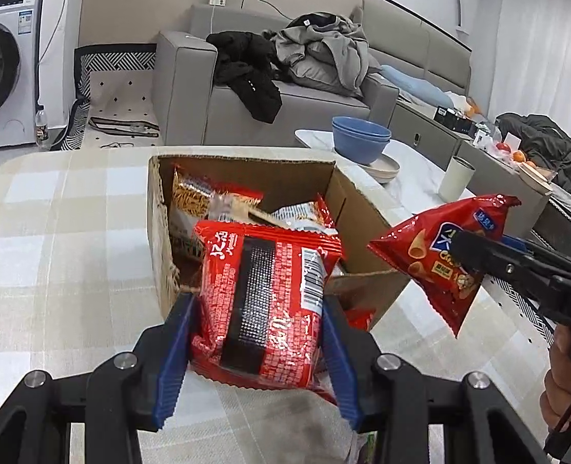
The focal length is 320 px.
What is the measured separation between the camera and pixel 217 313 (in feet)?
0.36

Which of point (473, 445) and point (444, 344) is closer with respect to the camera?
point (473, 445)

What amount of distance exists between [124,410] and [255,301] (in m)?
0.06

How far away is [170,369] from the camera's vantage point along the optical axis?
0.258ft

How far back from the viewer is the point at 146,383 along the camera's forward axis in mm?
70

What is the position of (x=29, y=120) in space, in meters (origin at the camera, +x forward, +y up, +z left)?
(1.591, 0.792, 1.788)

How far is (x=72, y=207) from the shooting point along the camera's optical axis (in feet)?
1.58

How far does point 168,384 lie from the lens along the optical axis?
2.97 inches

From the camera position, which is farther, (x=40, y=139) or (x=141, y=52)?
(x=141, y=52)

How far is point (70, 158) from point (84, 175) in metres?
0.10

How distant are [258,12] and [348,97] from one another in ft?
3.97

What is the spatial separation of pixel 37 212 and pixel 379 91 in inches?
113.71

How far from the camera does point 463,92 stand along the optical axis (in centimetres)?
436.7

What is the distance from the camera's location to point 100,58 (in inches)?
84.54

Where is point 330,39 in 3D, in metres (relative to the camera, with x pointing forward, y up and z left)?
(2.447, 1.717, -0.431)

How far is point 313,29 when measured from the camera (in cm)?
247.3

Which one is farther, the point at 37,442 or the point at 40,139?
the point at 40,139

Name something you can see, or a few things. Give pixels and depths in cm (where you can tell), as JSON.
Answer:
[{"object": "checked tablecloth", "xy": [52, 257], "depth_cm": 38.6}, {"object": "red noodle packet", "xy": [264, 303], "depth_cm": 11.4}, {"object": "open cardboard box", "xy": [247, 165]}]
